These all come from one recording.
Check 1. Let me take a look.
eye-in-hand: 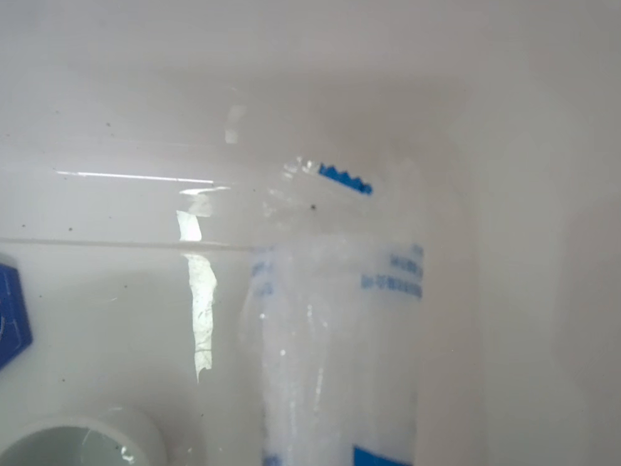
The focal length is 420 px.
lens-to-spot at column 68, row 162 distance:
6 in.
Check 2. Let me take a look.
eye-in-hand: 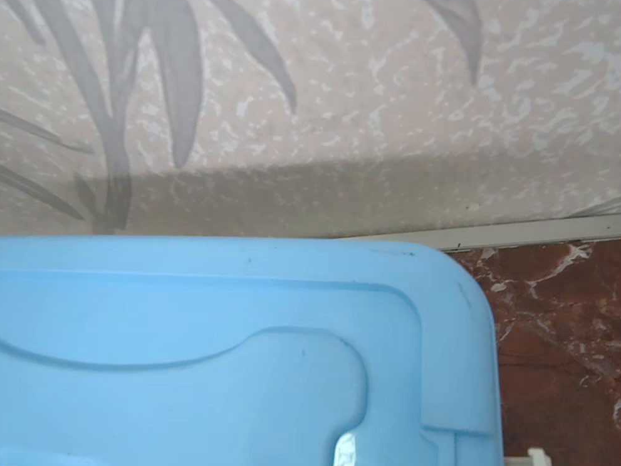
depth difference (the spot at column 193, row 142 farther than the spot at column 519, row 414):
3 in.
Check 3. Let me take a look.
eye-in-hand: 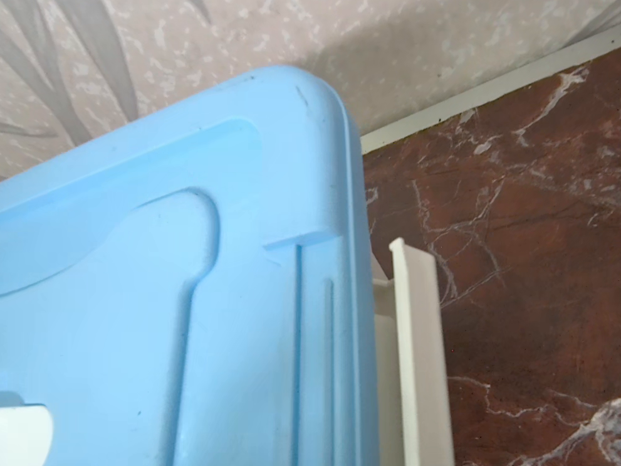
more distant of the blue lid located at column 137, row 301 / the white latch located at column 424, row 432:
The blue lid.
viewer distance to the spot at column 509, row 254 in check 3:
11 in.
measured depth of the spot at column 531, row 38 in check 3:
13 in.
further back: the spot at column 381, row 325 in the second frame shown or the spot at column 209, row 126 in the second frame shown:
The spot at column 209, row 126 in the second frame shown.
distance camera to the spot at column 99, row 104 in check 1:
6 in.
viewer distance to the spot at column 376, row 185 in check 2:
15 in.
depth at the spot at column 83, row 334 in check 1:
6 in.
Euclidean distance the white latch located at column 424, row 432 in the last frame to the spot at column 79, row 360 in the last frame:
5 in.
